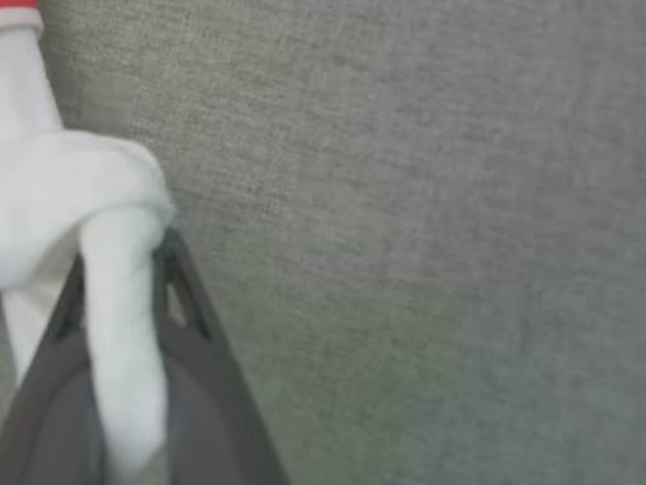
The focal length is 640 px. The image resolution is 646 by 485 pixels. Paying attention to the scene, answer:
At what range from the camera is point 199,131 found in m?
0.14

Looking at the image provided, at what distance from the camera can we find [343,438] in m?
0.15

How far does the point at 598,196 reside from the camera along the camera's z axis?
15.8cm

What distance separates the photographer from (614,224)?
0.16m

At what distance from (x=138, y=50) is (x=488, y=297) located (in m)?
0.10

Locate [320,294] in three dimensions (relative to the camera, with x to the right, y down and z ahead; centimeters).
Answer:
(-0.1, 1.1, 14.6)

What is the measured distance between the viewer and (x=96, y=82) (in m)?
0.14

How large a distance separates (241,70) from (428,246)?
57 mm

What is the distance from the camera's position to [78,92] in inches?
5.62

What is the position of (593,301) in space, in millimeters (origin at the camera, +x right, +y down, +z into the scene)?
(56, 12, 158)

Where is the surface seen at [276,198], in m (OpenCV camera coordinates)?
(-0.010, -0.010, 0.146)

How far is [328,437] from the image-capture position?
0.478ft

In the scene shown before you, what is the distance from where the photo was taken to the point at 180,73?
0.474 feet

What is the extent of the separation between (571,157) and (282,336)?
0.07 m

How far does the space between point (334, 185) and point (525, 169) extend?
41mm

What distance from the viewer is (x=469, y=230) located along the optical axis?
0.15 m

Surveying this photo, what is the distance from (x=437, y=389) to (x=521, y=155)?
5.4cm
